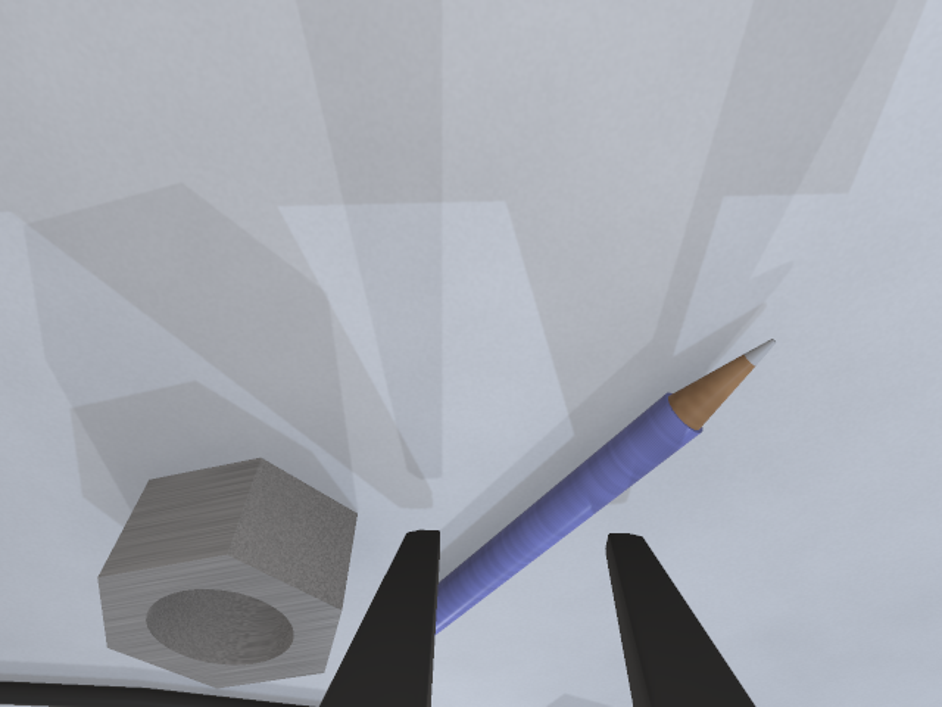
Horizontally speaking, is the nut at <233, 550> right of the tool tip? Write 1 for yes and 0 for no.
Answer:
0
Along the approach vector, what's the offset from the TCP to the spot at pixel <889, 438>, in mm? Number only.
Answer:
7
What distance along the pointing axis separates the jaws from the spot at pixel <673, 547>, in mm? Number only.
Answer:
7
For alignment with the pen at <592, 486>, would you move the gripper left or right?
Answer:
right
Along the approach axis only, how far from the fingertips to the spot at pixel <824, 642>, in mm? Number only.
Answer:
11
